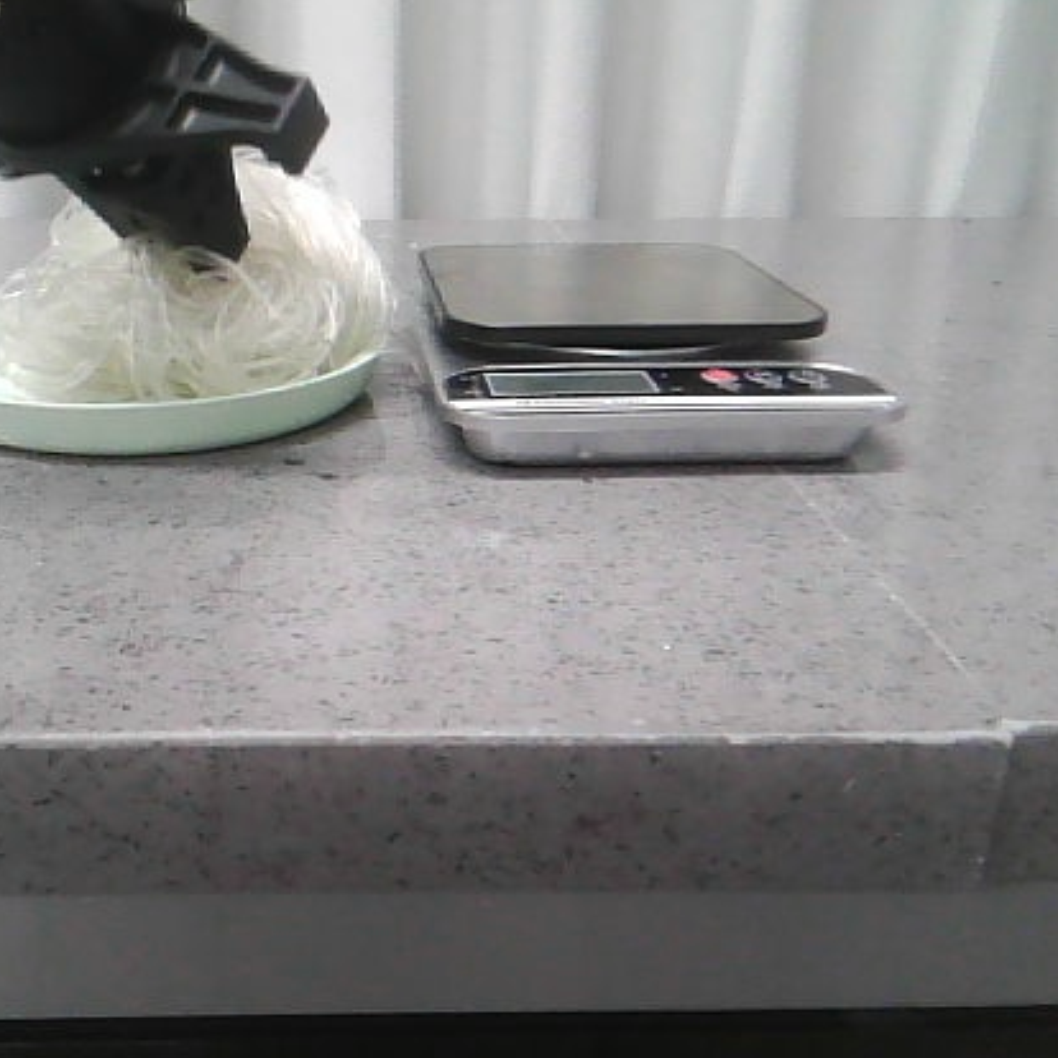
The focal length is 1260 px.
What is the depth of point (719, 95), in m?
0.869
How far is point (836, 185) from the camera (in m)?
0.908
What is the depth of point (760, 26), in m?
0.805
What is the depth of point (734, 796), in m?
0.265
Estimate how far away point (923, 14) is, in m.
0.852
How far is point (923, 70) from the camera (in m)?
0.855
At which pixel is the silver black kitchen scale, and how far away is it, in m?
(629, 353), 0.433 m
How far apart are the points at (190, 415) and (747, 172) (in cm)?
58.2
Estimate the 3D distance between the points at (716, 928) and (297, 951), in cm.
10.1
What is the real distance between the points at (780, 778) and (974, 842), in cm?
4.7
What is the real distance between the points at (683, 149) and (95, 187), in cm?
64.4
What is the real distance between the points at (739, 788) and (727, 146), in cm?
69.3
